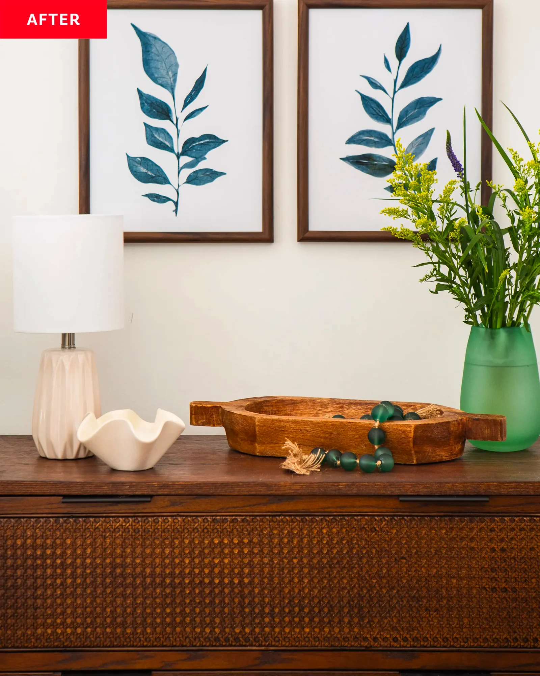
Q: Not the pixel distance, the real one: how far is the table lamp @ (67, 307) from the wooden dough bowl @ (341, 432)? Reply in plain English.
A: Looks like 43 cm.
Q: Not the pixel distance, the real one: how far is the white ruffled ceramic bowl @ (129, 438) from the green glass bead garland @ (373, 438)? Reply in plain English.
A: Looks like 34 cm.
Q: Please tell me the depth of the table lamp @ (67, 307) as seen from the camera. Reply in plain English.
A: Around 140 cm.
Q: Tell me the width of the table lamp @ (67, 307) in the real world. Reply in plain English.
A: Looks like 16 cm.
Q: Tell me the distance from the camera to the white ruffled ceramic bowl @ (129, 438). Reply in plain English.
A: The camera is 135 cm from the white ruffled ceramic bowl @ (129, 438).
